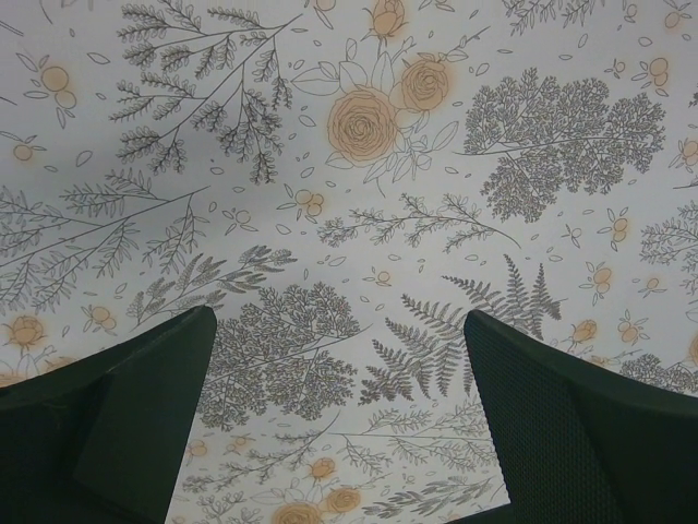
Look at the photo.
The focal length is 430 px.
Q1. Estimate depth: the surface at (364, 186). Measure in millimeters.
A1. approx. 250 mm

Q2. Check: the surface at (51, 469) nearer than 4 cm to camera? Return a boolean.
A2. false

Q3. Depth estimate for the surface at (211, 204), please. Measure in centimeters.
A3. approx. 24.3 cm

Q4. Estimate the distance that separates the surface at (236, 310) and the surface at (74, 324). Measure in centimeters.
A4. approx. 9.7 cm

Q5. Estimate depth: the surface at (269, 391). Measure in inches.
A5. approx. 11.5 in

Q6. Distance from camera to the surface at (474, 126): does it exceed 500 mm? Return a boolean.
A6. false

